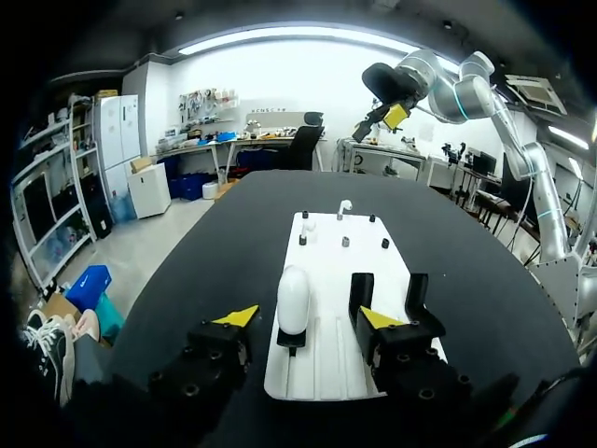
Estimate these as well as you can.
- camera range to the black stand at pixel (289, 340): 12.8 centimetres
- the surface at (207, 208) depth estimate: 215.0 centimetres
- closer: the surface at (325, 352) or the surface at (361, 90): the surface at (325, 352)
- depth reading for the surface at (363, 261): 24.7 centimetres
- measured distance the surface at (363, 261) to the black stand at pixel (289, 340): 15.1 centimetres
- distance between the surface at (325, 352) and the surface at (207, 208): 242.1 centimetres
